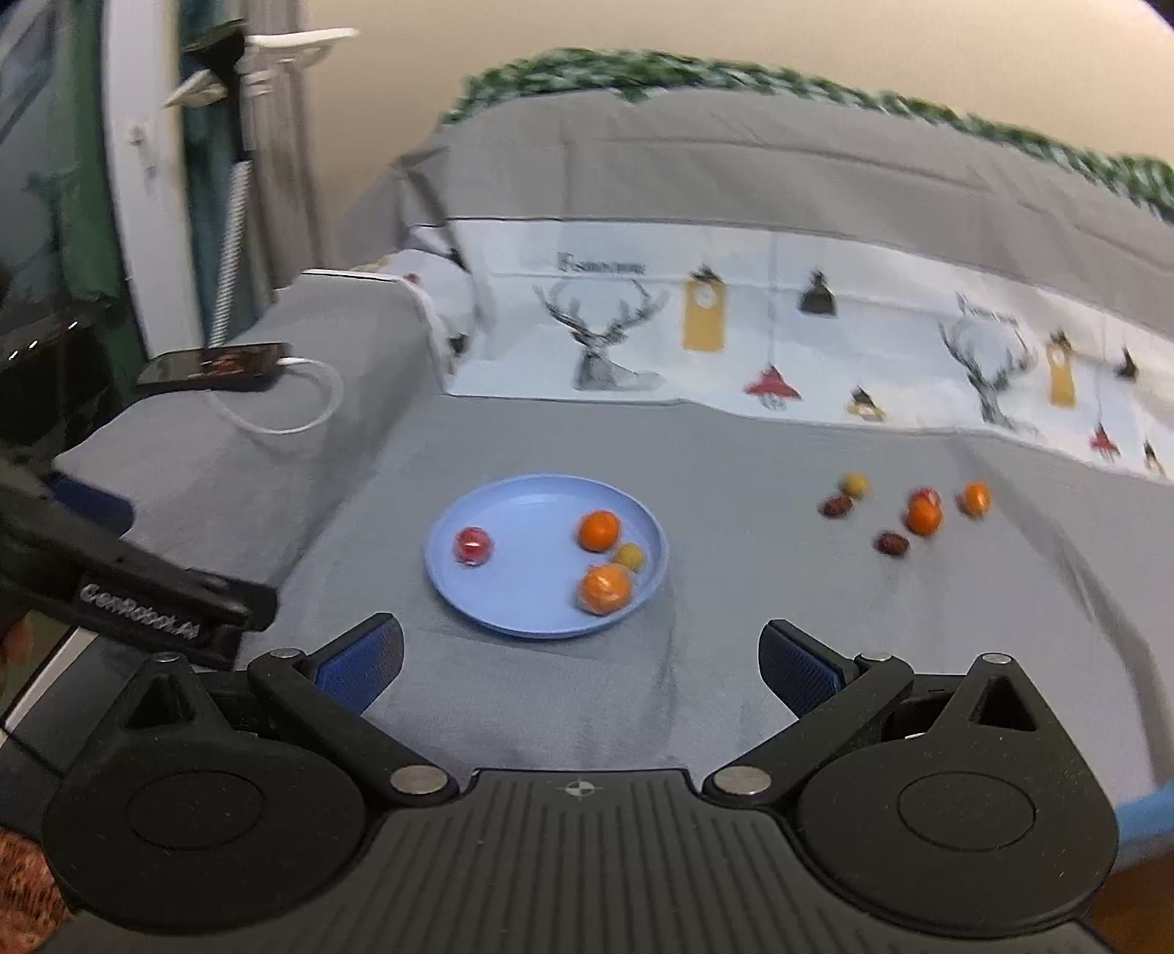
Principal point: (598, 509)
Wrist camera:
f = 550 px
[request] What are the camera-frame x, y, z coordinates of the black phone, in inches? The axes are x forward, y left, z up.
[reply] (17.0, 12.7, 4.7)
